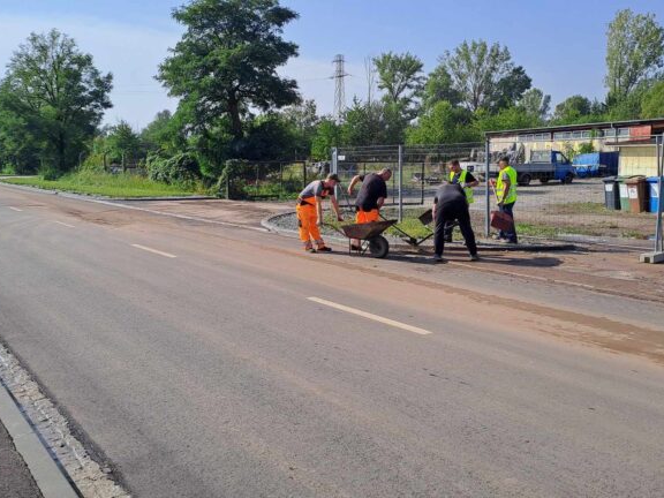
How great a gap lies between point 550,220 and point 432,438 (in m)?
16.9

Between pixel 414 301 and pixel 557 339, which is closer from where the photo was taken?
pixel 557 339

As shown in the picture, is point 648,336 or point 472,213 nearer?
point 648,336

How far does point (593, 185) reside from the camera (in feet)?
131

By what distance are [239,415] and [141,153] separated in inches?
2284

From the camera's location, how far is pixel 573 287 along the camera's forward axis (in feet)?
34.2

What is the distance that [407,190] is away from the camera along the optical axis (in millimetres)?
27545

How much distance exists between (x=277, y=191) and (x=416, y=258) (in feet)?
64.7

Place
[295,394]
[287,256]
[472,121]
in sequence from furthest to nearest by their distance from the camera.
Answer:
[472,121]
[287,256]
[295,394]

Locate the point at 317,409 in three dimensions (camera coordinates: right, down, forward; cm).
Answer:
(-11, 121, 496)

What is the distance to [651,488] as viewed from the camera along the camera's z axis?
3.83 meters

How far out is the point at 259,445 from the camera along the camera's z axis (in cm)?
435

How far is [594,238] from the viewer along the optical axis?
16117 millimetres

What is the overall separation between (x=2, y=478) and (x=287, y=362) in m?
2.71

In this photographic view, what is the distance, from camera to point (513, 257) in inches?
531

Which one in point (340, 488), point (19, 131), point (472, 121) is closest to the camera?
point (340, 488)

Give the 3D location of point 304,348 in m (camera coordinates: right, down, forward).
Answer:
(-0.27, 0.99, 6.55)

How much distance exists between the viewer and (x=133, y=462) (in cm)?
413

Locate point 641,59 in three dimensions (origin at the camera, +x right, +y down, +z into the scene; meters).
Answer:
(36.52, -22.39, 79.05)

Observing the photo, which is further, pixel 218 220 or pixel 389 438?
pixel 218 220

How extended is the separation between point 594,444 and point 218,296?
5714mm

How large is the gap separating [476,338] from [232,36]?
31.8 metres

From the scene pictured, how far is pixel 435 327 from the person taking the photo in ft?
24.5
